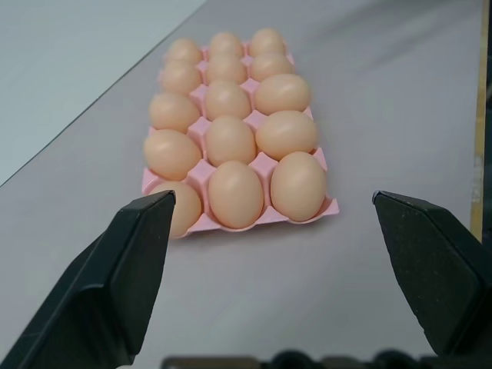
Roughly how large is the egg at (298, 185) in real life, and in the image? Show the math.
Physical size ≈ 4.8 cm
Endpoints: (298, 152), (298, 221)
Apparent size = 221 − 152 = 69 px
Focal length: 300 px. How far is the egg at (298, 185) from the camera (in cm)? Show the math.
Depth = focal length × physical size ÷ apparent size = 300 × 4.8 ÷ 69 = 20.9 cm
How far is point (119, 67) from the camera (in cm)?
37.0
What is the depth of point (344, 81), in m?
0.323
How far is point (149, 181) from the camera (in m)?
0.221
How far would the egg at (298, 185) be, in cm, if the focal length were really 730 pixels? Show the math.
Depth = focal length × physical size ÷ apparent size = 730 × 4.8 ÷ 69 = 50.8 cm
